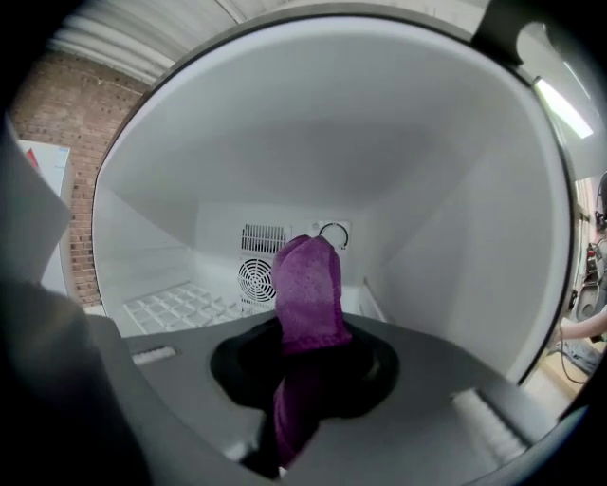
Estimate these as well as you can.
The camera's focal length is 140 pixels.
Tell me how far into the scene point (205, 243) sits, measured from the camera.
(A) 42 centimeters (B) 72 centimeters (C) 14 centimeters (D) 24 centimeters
(D)

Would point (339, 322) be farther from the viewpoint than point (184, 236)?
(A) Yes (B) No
(B)

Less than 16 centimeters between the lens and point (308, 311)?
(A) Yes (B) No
(A)

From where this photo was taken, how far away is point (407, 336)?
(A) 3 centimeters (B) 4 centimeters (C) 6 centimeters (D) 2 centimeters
(C)

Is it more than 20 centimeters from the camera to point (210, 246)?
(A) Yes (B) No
(A)

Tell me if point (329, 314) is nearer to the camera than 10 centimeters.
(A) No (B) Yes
(B)

